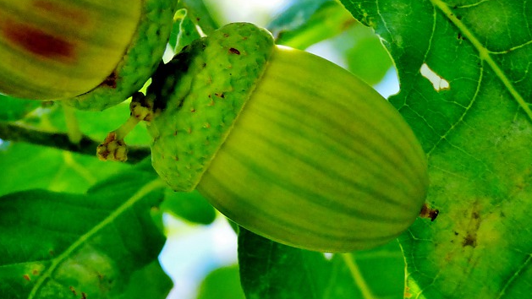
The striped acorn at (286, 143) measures 0.018 m across.
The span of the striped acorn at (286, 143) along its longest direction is 0.029 m.
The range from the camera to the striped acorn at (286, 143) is 0.158 m.
